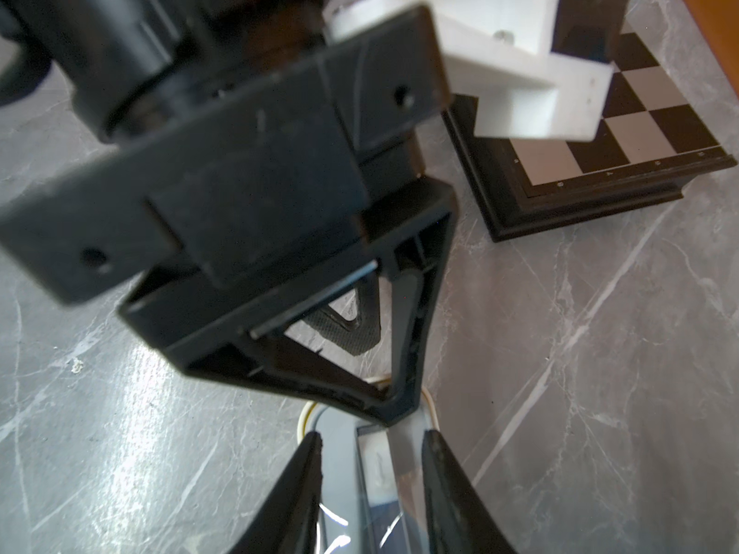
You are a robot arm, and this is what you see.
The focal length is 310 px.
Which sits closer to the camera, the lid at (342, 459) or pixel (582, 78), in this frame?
pixel (582, 78)
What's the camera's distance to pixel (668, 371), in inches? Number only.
7.7
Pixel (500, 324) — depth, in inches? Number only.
7.8
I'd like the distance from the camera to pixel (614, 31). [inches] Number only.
3.6
